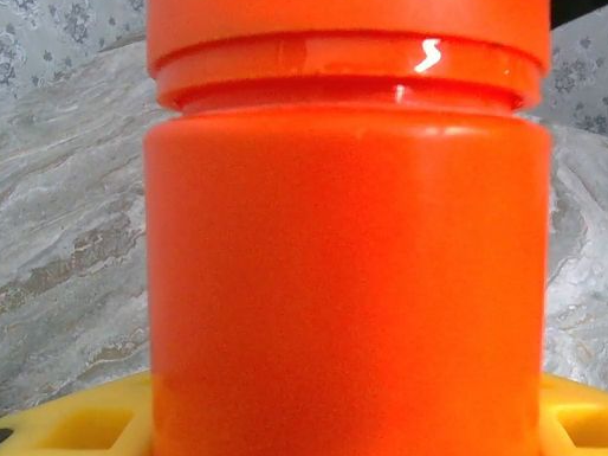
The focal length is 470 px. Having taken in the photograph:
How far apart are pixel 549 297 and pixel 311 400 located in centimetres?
39.8

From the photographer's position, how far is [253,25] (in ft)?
0.164

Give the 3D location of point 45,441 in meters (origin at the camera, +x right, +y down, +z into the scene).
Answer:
(-0.035, 0.029, 0.066)

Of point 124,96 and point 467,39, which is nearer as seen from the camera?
point 467,39

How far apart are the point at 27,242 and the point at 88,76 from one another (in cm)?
26.9

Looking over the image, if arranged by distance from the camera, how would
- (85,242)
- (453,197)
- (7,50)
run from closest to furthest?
(453,197) → (85,242) → (7,50)

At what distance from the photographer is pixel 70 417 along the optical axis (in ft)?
0.233

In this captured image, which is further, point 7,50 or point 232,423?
point 7,50

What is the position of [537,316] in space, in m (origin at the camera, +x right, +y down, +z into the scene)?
(0.030, 0.012, 0.058)

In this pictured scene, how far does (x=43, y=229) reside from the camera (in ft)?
1.366

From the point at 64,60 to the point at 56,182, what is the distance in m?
0.238

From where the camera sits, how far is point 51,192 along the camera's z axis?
446mm

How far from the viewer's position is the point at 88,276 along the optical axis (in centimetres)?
38.5

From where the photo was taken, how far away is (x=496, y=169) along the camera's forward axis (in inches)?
1.96

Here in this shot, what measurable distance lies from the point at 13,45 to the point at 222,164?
2.020 ft

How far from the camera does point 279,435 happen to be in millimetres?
53

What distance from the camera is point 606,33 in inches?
21.01

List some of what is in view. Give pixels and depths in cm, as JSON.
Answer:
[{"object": "bottle", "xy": [349, 283], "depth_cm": 4.9}]
